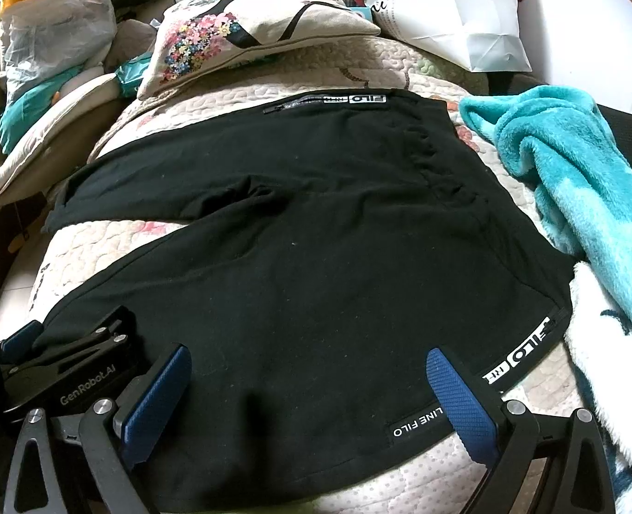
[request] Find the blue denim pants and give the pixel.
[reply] I can't find the blue denim pants in this picture.
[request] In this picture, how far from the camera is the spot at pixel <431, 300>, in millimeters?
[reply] Approx. 167 mm
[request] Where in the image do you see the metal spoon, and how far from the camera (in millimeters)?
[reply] I can't tell, because I don't see any metal spoon.
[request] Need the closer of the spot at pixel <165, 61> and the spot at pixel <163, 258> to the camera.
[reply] The spot at pixel <163, 258>
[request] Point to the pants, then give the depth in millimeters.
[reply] <314, 240>, 196 mm
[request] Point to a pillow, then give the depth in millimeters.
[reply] <249, 23>, 301 mm
